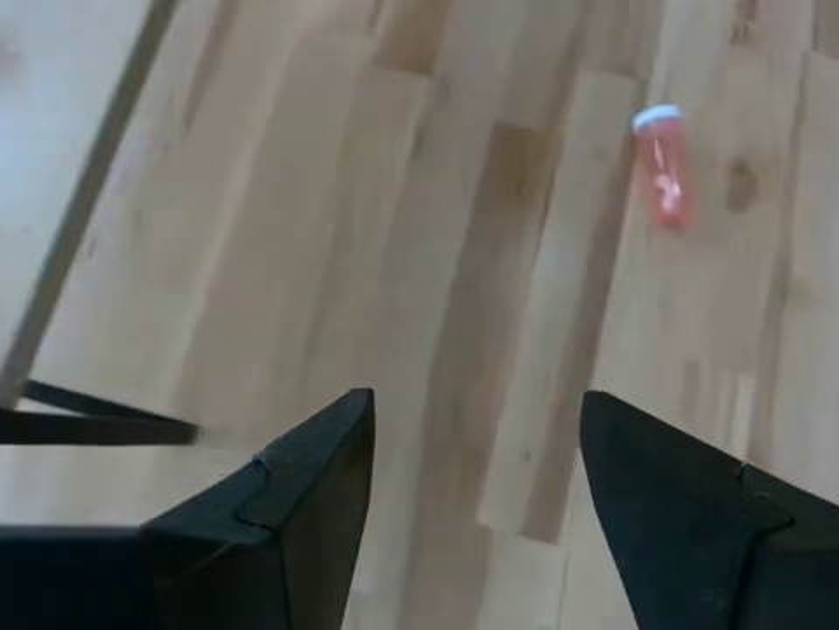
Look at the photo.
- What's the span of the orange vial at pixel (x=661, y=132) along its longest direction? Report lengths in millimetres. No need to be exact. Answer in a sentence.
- It comes to about 68 mm.
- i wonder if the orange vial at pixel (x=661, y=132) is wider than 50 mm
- Nope.
